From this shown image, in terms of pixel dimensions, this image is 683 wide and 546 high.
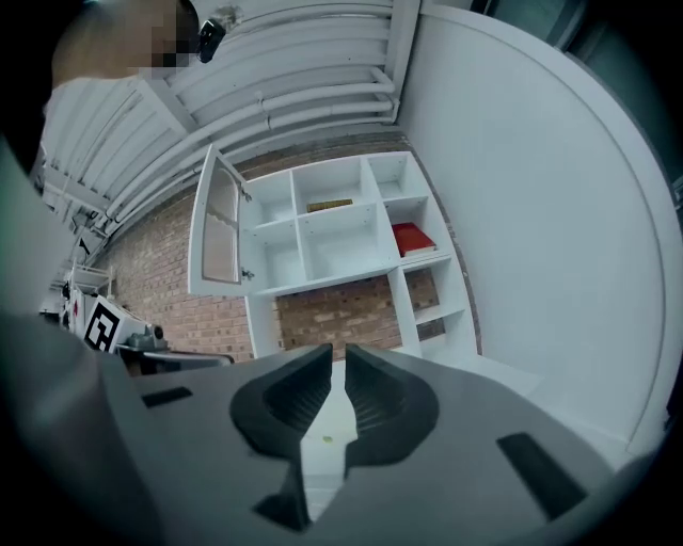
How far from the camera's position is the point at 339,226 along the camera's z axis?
35.86 inches

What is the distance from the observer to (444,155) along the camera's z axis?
0.861 meters

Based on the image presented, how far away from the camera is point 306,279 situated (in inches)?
26.49

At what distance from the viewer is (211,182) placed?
506 millimetres

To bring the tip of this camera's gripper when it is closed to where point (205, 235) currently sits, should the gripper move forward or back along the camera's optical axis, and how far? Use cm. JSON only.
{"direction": "forward", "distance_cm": 35.8}

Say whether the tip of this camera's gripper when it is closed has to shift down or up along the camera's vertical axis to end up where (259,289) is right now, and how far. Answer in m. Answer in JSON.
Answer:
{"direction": "down", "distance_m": 0.055}

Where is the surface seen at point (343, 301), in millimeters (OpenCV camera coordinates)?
(9, 194, 947)

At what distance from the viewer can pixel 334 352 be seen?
89.3 centimetres

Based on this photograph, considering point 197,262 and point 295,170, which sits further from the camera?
point 295,170

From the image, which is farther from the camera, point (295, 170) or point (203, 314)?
point (203, 314)

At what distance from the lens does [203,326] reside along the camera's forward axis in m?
0.929

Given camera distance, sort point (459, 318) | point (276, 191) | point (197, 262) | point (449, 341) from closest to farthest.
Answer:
1. point (197, 262)
2. point (459, 318)
3. point (449, 341)
4. point (276, 191)

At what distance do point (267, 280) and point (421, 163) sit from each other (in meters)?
1.483

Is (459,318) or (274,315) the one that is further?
(274,315)

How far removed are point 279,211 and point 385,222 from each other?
696 millimetres

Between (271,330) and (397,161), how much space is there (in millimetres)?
1215

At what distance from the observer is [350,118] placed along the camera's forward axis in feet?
3.497

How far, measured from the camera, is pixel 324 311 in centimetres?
93.8

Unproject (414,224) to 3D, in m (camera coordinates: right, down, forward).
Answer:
(0.436, -0.264, 0.899)

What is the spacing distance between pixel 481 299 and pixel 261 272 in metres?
1.399

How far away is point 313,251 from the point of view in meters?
0.944

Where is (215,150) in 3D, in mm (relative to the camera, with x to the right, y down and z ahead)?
(-562, -525, 510)

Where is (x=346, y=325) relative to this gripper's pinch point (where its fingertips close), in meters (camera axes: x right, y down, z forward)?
(0.035, 0.284, 0.814)

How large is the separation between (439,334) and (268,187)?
53.34 inches

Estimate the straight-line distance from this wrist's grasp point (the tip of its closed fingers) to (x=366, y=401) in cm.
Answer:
4.4

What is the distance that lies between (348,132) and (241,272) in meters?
1.493

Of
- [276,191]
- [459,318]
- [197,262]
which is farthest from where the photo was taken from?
[276,191]
